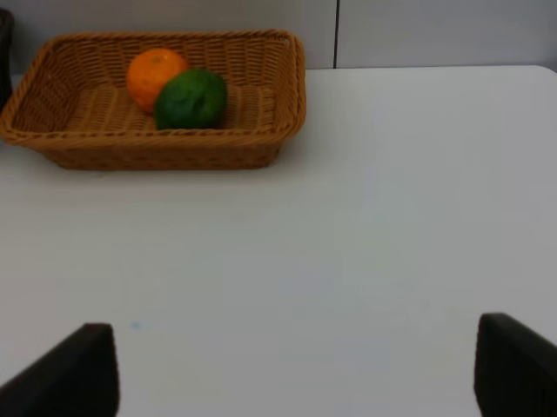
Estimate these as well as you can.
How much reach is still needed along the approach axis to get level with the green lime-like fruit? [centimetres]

42.6 centimeters.

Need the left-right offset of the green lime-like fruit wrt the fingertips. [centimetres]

Left: 7.8 centimeters.

